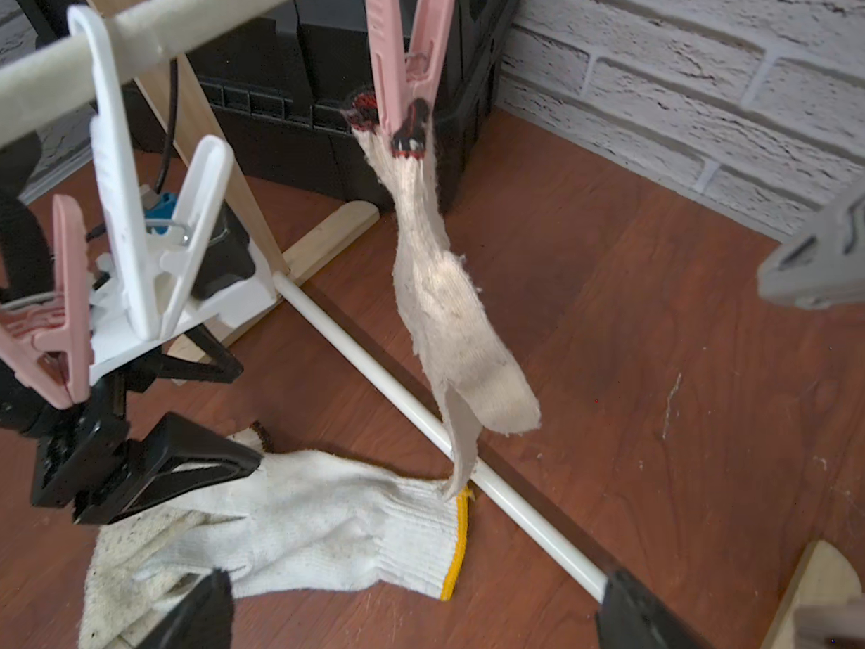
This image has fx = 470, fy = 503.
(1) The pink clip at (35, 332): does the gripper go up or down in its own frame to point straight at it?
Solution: Up.
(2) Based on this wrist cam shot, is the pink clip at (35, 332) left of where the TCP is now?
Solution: Yes.
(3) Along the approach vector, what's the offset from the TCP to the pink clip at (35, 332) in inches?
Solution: ~2.6 inches.
